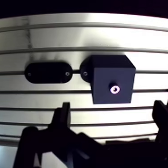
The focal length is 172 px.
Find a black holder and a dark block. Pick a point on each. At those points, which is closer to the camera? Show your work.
Black holder: pixel (48, 73), depth: about 35.0 cm
Dark block: pixel (110, 74), depth: about 29.5 cm
Depths: 29.5 < 35.0
Answer: dark block
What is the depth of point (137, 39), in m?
0.34
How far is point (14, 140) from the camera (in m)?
0.47
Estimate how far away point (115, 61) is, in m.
0.32
